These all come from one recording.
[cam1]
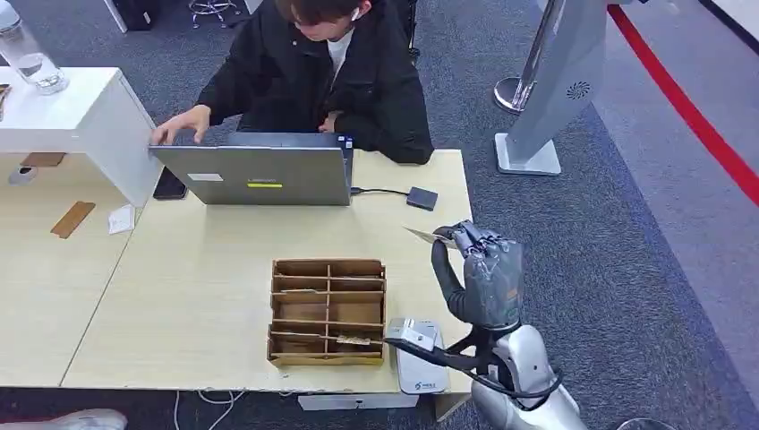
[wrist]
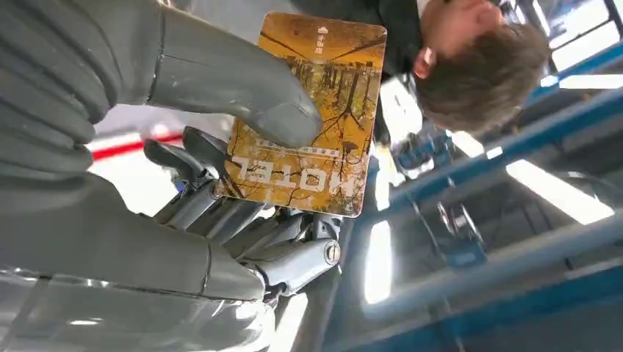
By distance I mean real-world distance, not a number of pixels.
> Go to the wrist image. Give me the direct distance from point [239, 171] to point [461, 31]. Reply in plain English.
Roughly 23.5 in in a straight line.
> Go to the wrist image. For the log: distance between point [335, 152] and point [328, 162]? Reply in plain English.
About 0.2 in apart.
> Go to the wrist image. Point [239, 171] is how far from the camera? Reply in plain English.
About 4.8 in.
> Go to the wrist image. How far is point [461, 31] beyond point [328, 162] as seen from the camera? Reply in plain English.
Approximately 17.7 in.
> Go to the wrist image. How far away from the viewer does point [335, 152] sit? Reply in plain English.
4.7 in from the camera.
